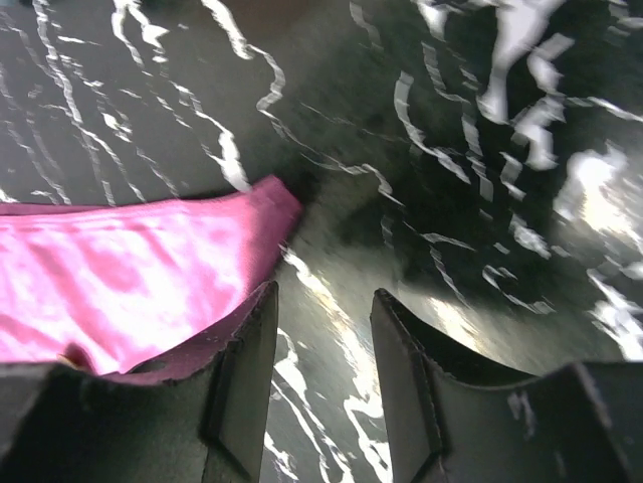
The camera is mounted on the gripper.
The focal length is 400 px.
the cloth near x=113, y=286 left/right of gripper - left
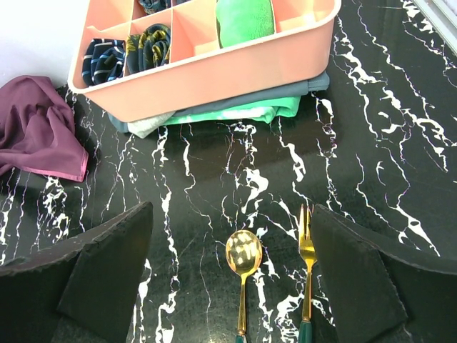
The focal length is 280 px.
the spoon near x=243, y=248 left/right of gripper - right
